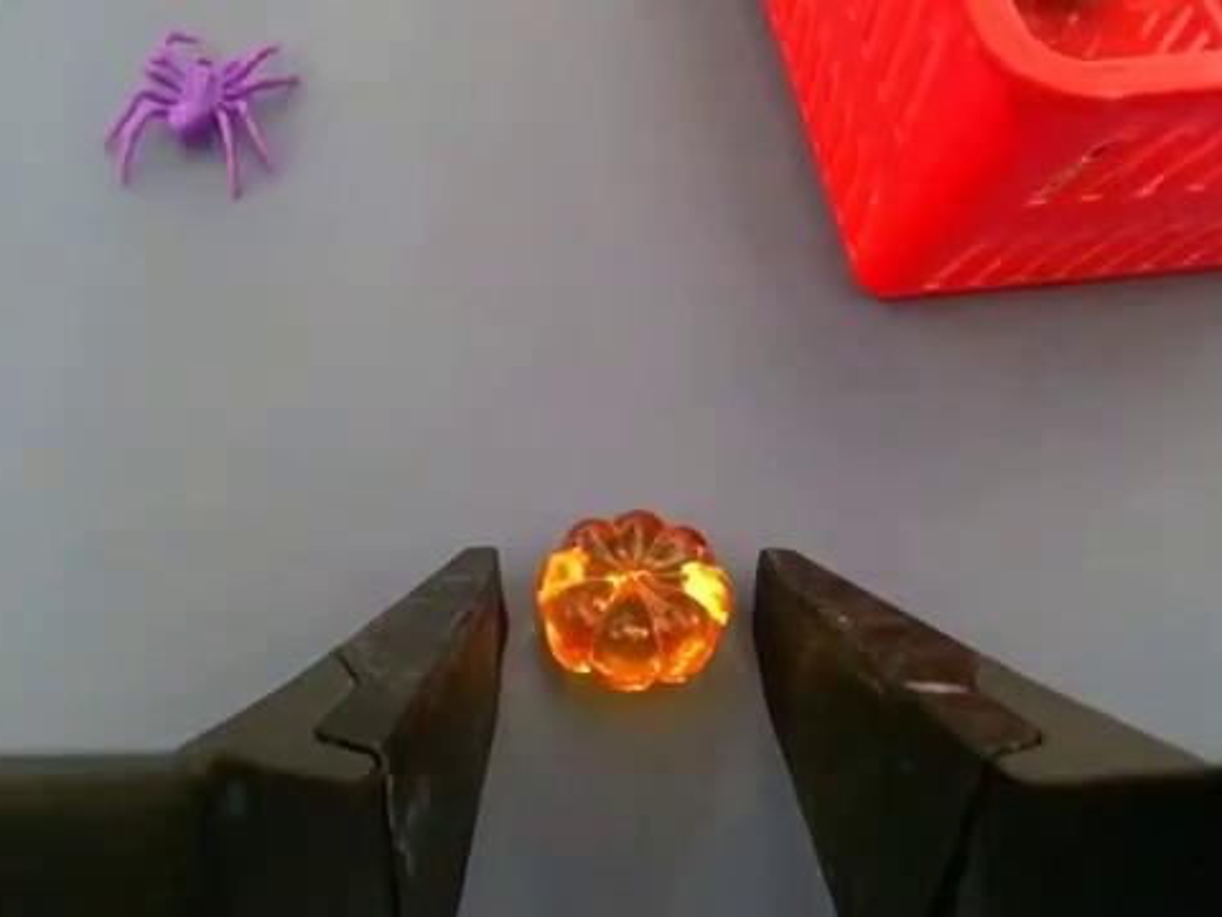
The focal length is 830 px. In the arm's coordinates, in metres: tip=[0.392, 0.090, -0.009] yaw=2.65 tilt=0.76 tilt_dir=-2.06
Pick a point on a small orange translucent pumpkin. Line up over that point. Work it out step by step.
Small orange translucent pumpkin: at (630, 604)
Where the gripper would land: (623, 598)
Gap right in the image ≈ 0.000 m
Gap up in the image ≈ -0.004 m
Image right, in the arm's axes = (cos(yaw), sin(yaw)) = (cos(2.65), sin(2.65)) = (-0.882, 0.472)
Image up, in the arm's axes = (-sin(yaw), cos(yaw)) = (-0.472, -0.882)
Move = gap right * image right + gap up * image up = 0.000 * (-0.882, 0.472) + (-0.004) * (-0.472, -0.882) = (0.002, 0.004) m
Goal = tip + move = (0.392, 0.090) + (0.002, 0.004) = (0.394, 0.094) m
Length of the move = sqrt(0.002^2 + 0.004^2) = 0.004 m
Lined up to begin with (within 0.02 m)? 0.004 < 0.02, so yes
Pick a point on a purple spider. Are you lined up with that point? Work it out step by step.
Purple spider: at (199, 110)
Where the gripper would land: (623, 598)
Gap right in the image ≈ -0.067 m
Gap up in the image ≈ 0.079 m
Image right, in the arm's axes = (cos(yaw), sin(yaw)) = (cos(2.65), sin(2.65)) = (-0.882, 0.472)
Image up, in the arm's axes = (-sin(yaw), cos(yaw)) = (-0.472, -0.882)
Move = gap right * image right + gap up * image up = -0.067 * (-0.882, 0.472) + 0.079 * (-0.472, -0.882) = (0.022, -0.101) m
Goal = tip + move = (0.392, 0.090) + (0.022, -0.101) = (0.414, -0.011) m
Length of the move = sqrt(0.022^2 + (-0.101)^2) = 0.103 m
Lined up (within 0.02 m)? 0.103 >= 0.02, so no
